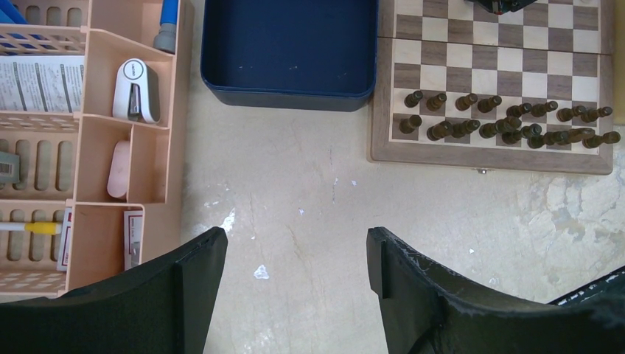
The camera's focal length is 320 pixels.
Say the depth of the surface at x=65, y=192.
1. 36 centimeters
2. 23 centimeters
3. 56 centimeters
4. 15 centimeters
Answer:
1
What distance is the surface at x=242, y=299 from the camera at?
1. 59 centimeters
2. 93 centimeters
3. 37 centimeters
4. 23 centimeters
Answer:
3
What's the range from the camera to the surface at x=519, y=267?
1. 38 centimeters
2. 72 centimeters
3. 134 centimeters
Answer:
1
